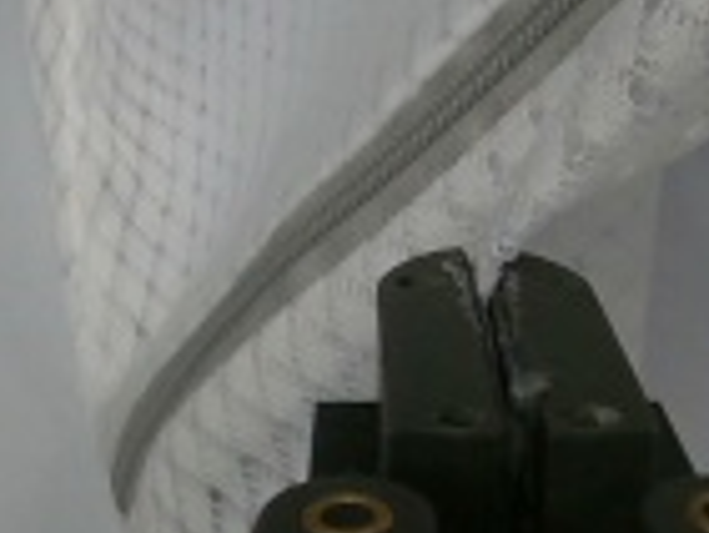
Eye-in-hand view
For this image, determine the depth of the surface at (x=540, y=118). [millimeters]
111 mm
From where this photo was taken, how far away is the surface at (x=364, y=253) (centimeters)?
12.8 cm
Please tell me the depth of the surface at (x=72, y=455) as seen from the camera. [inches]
7.0 in
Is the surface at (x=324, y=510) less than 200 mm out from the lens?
Yes
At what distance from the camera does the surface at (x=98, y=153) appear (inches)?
7.1 in
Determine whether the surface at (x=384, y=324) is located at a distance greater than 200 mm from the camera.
No
